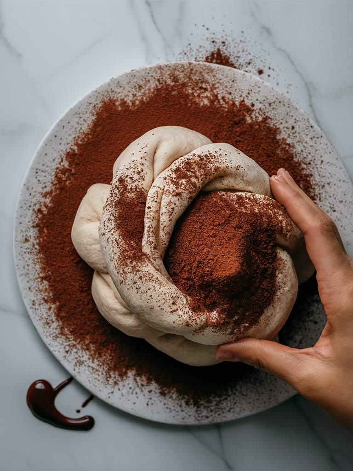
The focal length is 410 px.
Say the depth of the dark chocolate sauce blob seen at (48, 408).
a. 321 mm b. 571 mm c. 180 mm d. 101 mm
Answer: a.
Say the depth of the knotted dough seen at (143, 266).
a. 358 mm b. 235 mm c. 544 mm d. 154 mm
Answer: b.
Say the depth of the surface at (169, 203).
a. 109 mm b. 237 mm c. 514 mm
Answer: b.
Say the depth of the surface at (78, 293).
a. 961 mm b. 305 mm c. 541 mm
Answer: b.
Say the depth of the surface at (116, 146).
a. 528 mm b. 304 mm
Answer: b.
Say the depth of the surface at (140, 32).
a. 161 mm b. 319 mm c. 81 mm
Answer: b.
